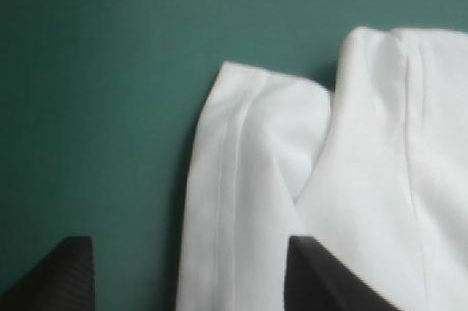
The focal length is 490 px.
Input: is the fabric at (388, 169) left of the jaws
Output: Nope.
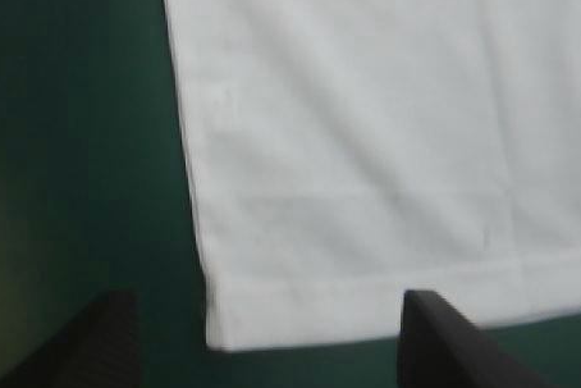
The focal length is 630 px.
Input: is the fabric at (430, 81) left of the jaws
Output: Nope.
